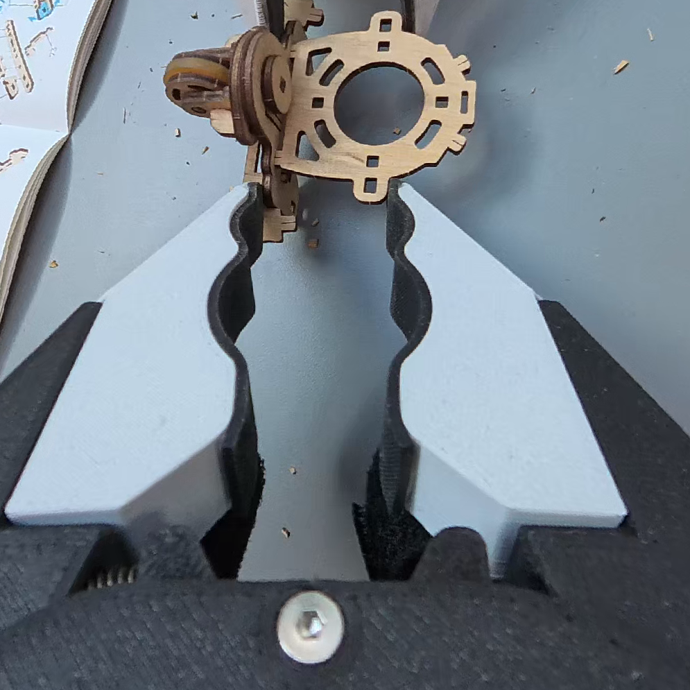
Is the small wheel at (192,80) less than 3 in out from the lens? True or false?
false
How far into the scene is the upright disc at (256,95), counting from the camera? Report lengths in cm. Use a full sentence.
The camera sees the upright disc at (256,95) at a depth of 12.7 cm.
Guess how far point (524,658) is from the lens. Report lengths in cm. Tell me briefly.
The distance between the lens and point (524,658) is 5.5 cm.
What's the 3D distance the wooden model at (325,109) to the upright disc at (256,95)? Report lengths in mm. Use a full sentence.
Measured point to point, the wooden model at (325,109) and the upright disc at (256,95) are 21 mm apart.
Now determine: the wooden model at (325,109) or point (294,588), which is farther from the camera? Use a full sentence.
Comparing the wooden model at (325,109) with point (294,588), the object at greater depth is the wooden model at (325,109).
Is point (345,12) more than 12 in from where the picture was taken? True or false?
false
